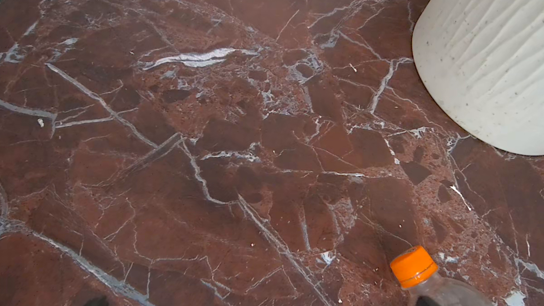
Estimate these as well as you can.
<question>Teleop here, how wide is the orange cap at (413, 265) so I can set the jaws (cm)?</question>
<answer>About 3.0cm across.</answer>
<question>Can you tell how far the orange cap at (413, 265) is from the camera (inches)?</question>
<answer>About 9.1in.</answer>
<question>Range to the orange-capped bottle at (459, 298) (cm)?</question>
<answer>It's roughly 21.4cm from the lens.</answer>
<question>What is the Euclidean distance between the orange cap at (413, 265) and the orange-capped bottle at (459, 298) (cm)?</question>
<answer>Around 3.2cm, point to point.</answer>
